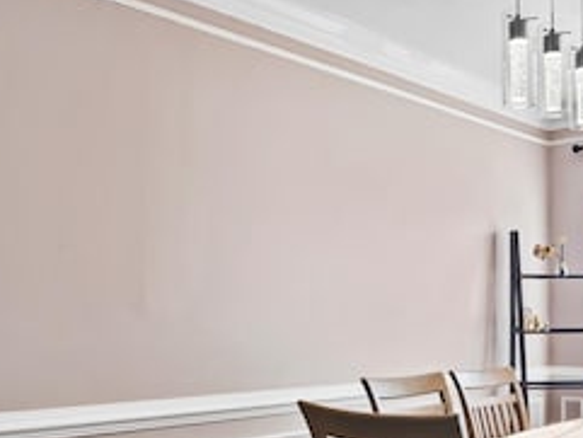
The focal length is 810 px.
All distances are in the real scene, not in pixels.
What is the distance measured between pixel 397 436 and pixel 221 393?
67.8 inches

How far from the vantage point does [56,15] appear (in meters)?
3.05

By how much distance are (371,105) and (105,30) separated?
161cm

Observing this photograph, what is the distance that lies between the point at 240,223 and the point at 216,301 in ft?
1.20

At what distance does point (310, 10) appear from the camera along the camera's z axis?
3896mm

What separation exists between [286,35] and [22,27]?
1316 mm

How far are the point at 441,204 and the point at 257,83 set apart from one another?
5.02ft

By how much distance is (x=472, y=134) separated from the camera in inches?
198

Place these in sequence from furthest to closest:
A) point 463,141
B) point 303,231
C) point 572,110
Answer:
point 463,141, point 303,231, point 572,110

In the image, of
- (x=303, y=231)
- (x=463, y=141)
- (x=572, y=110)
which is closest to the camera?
(x=572, y=110)

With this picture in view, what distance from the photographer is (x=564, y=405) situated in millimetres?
5294

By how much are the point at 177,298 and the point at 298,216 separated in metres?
0.81

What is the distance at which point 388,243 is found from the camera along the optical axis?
4.35m

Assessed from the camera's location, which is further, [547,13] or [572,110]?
[547,13]

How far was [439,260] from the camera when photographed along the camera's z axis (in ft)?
15.4

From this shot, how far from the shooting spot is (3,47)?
2.89 meters

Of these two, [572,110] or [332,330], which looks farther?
[332,330]

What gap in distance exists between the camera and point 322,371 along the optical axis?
3895 millimetres

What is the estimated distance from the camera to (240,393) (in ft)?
11.5

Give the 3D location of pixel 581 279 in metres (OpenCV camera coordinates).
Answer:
(1.96, 0.42, 5.44)

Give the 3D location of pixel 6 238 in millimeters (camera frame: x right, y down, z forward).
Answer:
(-976, 72, 2818)

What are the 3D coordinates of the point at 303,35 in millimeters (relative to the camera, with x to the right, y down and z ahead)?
(61, -857, 3945)

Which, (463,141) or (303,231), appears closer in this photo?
(303,231)
